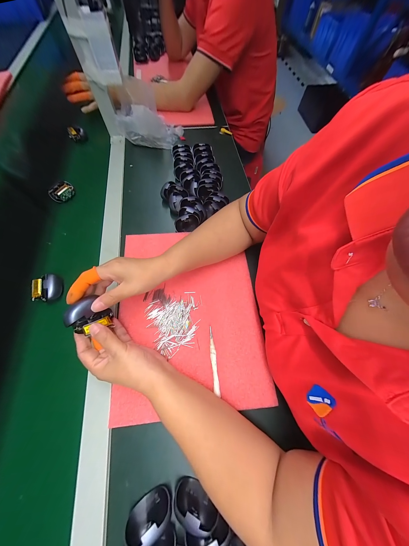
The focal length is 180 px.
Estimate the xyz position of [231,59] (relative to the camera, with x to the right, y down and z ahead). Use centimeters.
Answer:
(8.6, -66.6, 55.1)

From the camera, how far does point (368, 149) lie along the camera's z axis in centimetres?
15.4

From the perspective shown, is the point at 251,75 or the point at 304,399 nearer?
the point at 304,399

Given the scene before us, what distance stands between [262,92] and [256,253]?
65.5cm

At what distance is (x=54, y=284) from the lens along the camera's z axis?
13.65 inches

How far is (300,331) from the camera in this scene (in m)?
0.215

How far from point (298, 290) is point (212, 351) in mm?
173

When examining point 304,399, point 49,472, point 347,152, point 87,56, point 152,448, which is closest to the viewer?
point 347,152

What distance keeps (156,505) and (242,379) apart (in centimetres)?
19.1

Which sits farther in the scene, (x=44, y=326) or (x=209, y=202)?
(x=44, y=326)

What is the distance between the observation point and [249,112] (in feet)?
2.394

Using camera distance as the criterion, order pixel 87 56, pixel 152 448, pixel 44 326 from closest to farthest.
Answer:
pixel 152 448 < pixel 87 56 < pixel 44 326

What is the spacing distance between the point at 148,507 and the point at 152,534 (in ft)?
0.103

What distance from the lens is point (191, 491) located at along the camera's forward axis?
0.244 m

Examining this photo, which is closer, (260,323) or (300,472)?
(300,472)

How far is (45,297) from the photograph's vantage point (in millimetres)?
332

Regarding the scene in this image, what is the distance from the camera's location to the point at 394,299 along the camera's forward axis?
151 mm

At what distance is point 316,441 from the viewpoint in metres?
0.203

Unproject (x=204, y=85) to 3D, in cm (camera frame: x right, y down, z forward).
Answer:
(0.0, -69.7, 65.7)

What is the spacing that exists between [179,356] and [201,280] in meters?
0.145

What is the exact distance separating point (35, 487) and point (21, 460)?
0.057 metres

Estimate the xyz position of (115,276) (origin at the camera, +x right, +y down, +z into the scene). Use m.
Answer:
(-0.129, 0.005, 0.256)

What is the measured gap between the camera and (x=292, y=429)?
29.0 cm
